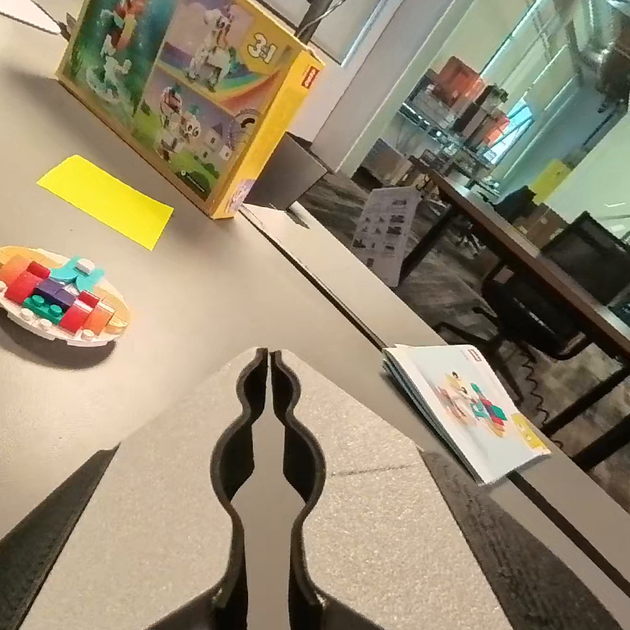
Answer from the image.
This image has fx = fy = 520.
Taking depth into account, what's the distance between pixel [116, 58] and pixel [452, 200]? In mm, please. 2100 millimeters
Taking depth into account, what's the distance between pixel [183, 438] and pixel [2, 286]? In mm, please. 162 millimeters
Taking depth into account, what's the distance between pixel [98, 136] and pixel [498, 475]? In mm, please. 415 millimeters
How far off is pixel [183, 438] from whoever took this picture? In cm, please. 9.5 centimeters
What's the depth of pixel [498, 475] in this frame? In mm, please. 395 millimeters
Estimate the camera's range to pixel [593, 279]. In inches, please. 118.0 inches
